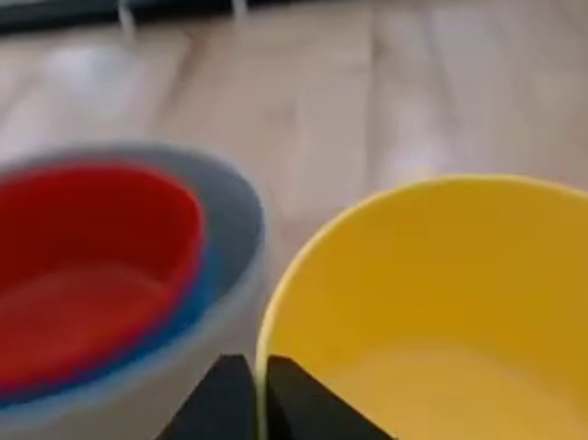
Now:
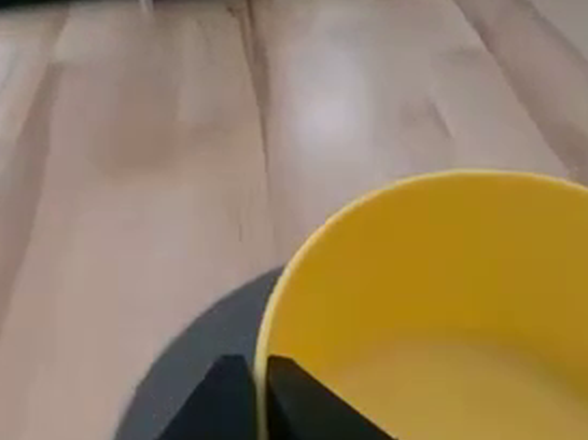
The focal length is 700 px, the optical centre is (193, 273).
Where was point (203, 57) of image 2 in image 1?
[143, 72]
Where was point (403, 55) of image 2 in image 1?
[299, 71]
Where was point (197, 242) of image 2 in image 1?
hidden
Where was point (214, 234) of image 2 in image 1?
hidden
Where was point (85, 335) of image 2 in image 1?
out of view
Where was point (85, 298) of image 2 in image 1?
out of view
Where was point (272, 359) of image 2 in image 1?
on the gripper
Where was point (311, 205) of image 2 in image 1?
hidden
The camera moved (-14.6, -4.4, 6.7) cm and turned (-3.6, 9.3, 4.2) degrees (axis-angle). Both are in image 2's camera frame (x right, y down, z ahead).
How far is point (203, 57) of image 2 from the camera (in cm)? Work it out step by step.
Same point in image 1: (143, 72)
Lens distortion: small
Without the rotation = (143, 72) rotated by (3.6, -9.3, -4.2) degrees = (7, 26)
Shift in x = 7 - 203 = -196 px
Pixels from centre = 7 - 193 = -186 px
Depth = (focal length * move right - pixels from centre * move ahead) / shift = (700 * (-14.6) - (-186) * 6.7) / (-196) = (-10220 - (-1246.2)) / (-196) = -8973.8 / (-196) = 45.8 cm
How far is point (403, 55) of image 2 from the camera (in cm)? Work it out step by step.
Same point in image 1: (299, 71)
Lens distortion: small
Without the rotation = (299, 71) rotated by (3.6, -9.3, -4.2) degrees = (169, 21)
Shift in x = 169 - 403 = -234 px
Pixels from centre = 169 - 193 = -24 px
Depth = (focal length * move right - pixels from centre * move ahead) / shift = (700 * (-14.6) - (-24) * 6.7) / (-234) = (-10220 - (-160.8)) / (-234) = -10059.2 / (-234) = 43.0 cm
